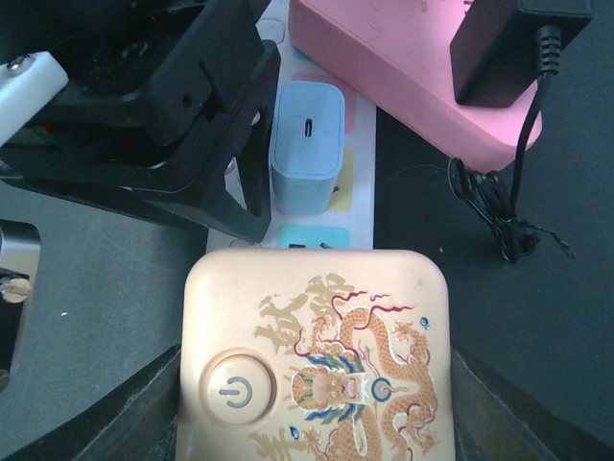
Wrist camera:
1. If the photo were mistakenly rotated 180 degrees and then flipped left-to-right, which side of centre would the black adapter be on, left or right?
Right
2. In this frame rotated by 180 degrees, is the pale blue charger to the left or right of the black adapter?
Right
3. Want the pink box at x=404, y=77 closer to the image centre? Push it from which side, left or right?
Right
